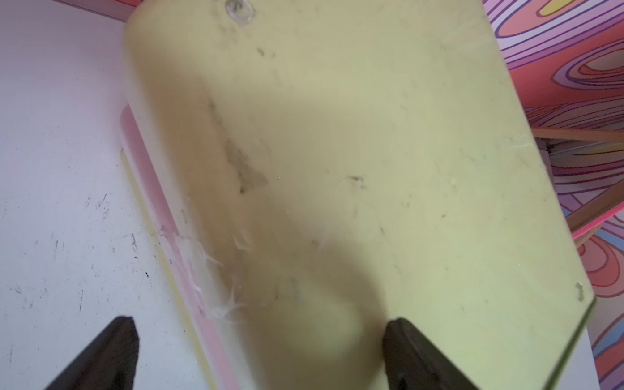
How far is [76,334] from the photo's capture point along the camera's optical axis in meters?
0.23

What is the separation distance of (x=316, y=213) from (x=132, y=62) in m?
0.07

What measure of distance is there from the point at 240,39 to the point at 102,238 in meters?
0.24

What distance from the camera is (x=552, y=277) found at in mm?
181

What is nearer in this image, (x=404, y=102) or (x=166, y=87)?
(x=166, y=87)

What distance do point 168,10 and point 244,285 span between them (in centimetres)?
7.6

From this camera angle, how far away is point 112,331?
0.268 ft

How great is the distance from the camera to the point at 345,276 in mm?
95

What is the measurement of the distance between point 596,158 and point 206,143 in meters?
0.92

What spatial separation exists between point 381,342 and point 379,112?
0.242ft

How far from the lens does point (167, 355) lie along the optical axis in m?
0.26

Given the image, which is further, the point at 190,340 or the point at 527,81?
the point at 527,81

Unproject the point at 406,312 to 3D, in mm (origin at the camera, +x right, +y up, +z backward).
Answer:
(30, -36, -109)

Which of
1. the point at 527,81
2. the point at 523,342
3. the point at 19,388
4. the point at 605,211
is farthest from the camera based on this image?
the point at 527,81

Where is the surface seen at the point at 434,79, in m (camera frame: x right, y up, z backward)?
(0.055, 0.050, -0.144)

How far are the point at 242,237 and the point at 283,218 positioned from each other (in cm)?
1.3

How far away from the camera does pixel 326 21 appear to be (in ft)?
0.36

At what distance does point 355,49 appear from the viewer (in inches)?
4.61

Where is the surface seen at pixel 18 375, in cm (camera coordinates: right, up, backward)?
(-21.8, -12.6, -20.4)

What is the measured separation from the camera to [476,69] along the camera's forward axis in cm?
16.7

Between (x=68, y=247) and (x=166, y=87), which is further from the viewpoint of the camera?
(x=68, y=247)

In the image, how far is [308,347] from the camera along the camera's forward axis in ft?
0.28

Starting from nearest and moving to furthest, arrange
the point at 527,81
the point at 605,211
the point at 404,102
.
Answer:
the point at 404,102 < the point at 605,211 < the point at 527,81
